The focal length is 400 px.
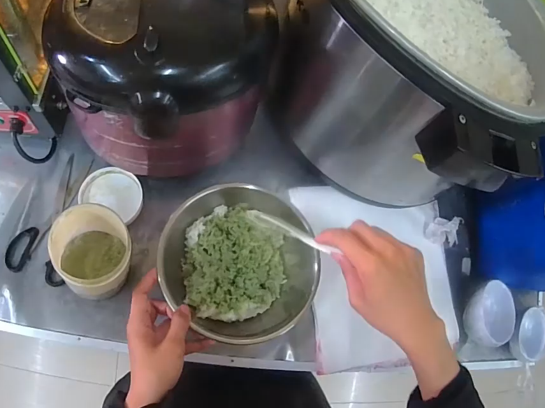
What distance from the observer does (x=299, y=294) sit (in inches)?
19.47

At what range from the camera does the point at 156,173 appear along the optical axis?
549mm

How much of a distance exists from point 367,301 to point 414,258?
2.51 inches

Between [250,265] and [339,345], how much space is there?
0.176 metres

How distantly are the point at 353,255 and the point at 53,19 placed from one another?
1.304 ft

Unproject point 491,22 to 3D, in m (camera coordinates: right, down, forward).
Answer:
(0.353, -0.278, 0.492)

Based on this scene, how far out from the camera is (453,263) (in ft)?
2.041

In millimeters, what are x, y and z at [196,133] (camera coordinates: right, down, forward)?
(-94, -91, 490)

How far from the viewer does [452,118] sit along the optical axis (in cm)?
32.1

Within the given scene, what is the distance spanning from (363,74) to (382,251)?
0.702 feet

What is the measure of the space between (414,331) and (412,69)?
23.4cm

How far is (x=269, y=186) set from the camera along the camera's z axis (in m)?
0.602

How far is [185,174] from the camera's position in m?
0.568

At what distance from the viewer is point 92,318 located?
0.465m

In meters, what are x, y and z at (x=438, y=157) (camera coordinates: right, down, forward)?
(0.156, -0.045, 0.343)

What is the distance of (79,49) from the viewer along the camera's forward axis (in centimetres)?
36.5

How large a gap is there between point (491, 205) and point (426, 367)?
0.350m

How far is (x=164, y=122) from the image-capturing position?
39.4 cm
